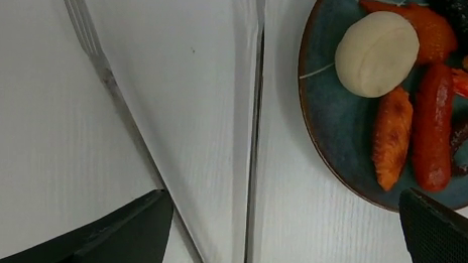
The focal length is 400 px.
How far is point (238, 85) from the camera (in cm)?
28.9
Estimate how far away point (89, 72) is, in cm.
26.8
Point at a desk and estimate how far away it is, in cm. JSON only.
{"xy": [12, 107], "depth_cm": 26.1}
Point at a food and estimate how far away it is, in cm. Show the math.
Pixel: (434, 122)
Edge pixels: (430, 190), (434, 64)
Size in the image = √((434 - 430)² + (190 - 64)²) = 126 px
Physical size ≈ 9.4 cm
Distance = focal length × physical size / size in the image = 400 × 9.4 / 126 = 29.8 cm
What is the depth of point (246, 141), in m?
0.296
